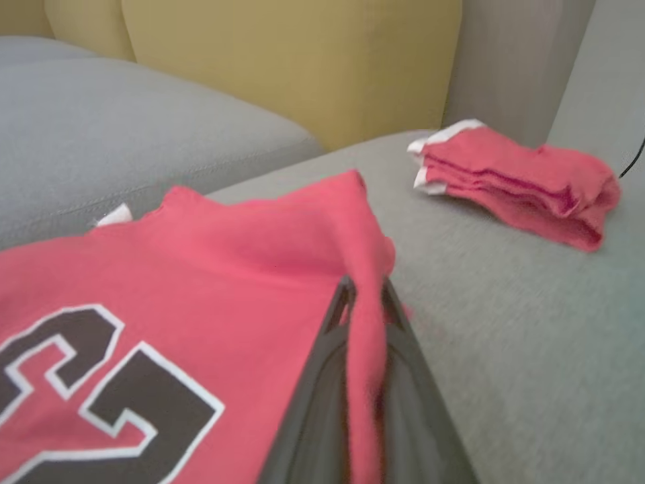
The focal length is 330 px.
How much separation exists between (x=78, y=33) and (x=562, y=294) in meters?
2.128

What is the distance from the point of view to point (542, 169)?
25.0cm

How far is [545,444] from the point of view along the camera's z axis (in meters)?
0.118

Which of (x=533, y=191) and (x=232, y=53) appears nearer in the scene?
(x=533, y=191)

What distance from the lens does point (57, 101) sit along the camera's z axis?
620 millimetres

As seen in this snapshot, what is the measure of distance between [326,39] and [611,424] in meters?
0.638

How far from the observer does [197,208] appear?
0.267 metres

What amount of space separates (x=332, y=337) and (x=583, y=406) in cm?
13.7

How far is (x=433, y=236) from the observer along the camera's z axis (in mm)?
234

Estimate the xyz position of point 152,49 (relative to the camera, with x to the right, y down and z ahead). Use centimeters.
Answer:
(-54.5, -62.0, 112.9)

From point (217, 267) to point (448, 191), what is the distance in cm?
18.7

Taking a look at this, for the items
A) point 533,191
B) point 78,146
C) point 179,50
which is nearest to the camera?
point 533,191

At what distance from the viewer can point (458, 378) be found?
5.60 inches

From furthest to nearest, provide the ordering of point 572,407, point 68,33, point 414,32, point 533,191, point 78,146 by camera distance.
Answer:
point 68,33
point 414,32
point 78,146
point 533,191
point 572,407

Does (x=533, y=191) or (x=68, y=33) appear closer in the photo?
(x=533, y=191)

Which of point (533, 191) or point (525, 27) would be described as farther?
point (525, 27)

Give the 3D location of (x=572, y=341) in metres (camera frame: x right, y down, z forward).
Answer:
(0.135, 0.054, 0.159)

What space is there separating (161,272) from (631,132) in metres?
1.002

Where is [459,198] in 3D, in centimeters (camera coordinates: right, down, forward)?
(12.3, -4.0, 28.6)

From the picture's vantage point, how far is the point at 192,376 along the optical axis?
13.0 centimetres

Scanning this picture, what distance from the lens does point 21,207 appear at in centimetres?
37.1

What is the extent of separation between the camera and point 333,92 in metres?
0.613
